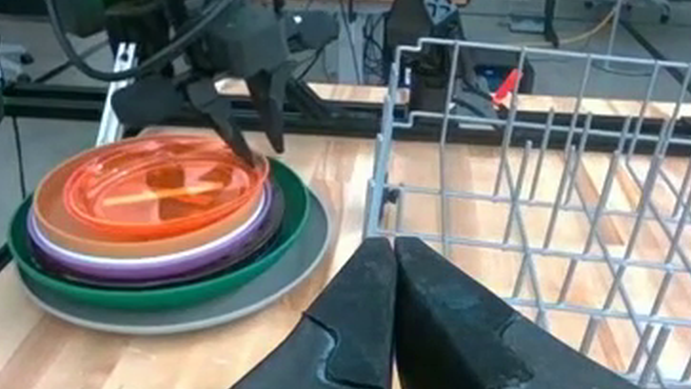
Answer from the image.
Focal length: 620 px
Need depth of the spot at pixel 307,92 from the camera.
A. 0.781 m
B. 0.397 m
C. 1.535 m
A
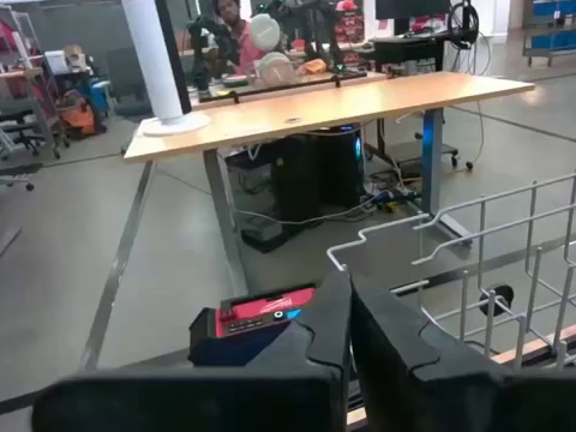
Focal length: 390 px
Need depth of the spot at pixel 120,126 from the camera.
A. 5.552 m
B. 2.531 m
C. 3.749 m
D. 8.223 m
A
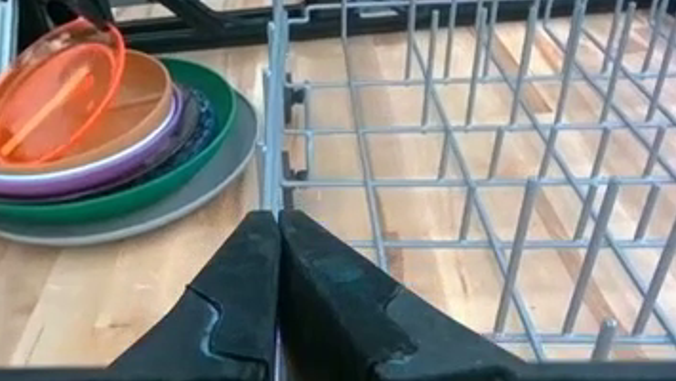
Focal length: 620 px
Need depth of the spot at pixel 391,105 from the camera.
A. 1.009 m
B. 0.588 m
B
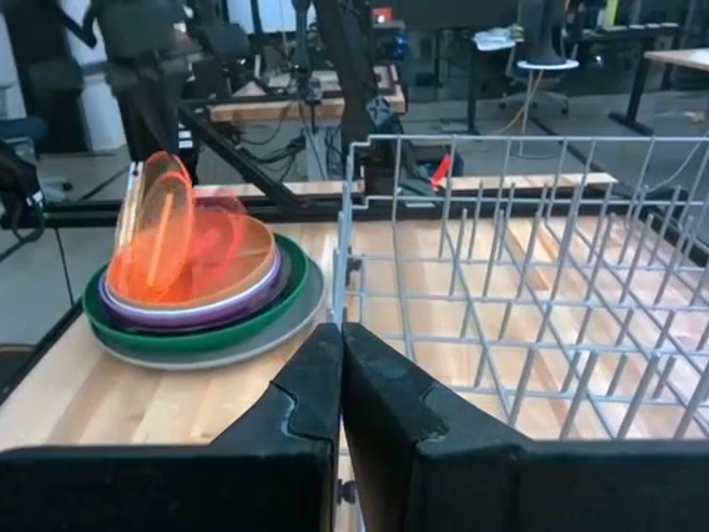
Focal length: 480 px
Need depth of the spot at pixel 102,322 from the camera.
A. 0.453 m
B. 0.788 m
A
